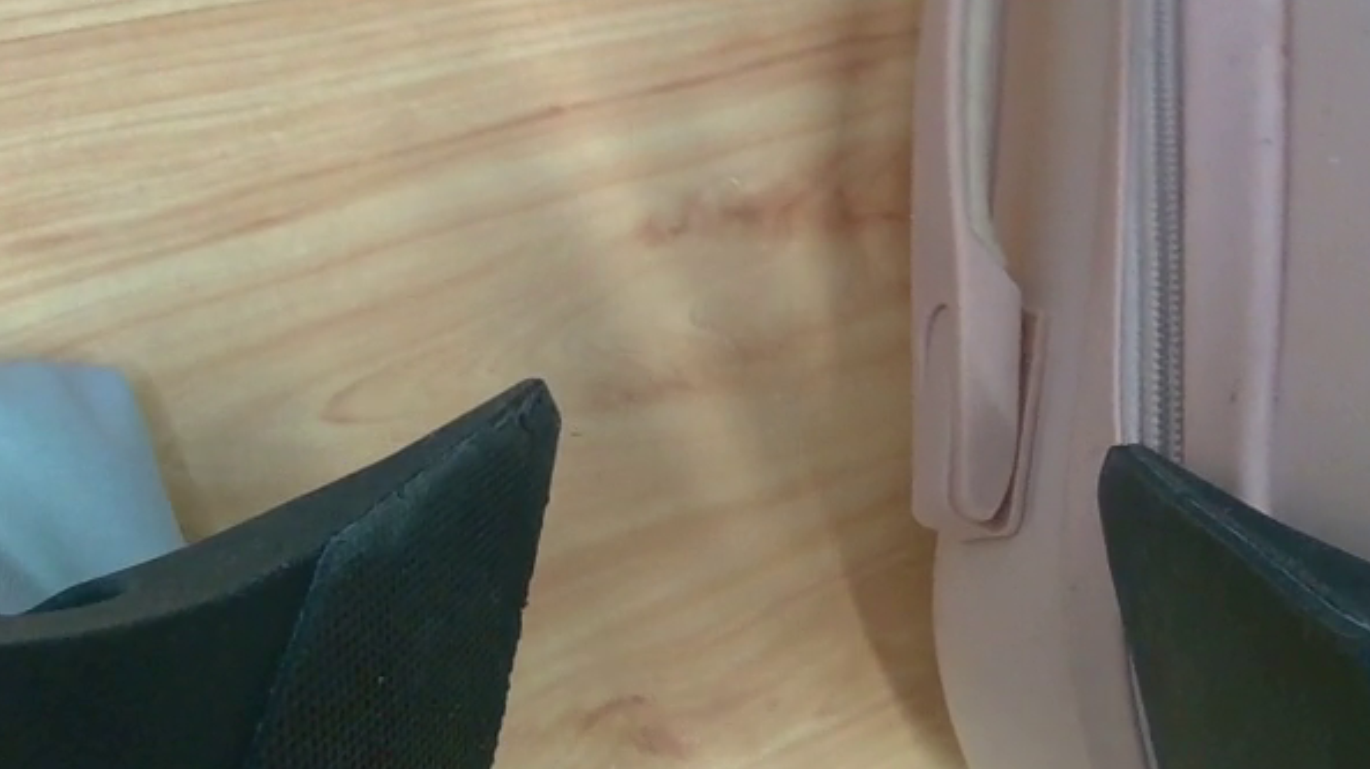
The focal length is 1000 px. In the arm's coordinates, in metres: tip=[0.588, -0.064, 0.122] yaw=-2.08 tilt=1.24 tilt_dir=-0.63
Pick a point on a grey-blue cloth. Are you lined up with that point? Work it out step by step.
Grey-blue cloth: at (5, 502)
Going straight down, the gripper lands at: (692, 536)
Offset right in the image ≈ -0.123 m
Offset up in the image ≈ -0.008 m (measured in the arm's xy plane; from this camera angle, the point appears above the landing spot)
Image right, in the arm's axes = (cos(yaw), sin(yaw)) = (cos(-2.08), sin(-2.08)) = (-0.487, -0.873)
Image up, in the arm's axes = (-sin(yaw), cos(yaw)) = (0.873, -0.487)
Move = offset right × image right + offset up × image up = -0.123 × (-0.487, -0.873) + (-0.008) × (0.873, -0.487) = (0.053, 0.111) m
Target = tip + move = (0.588, -0.064) + (0.053, 0.111) = (0.641, 0.047) m
Length of the move = √(0.053² + 0.111²) = 0.123 m
Lined up (within 0.02 m)? 0.123 ≥ 0.02, so no
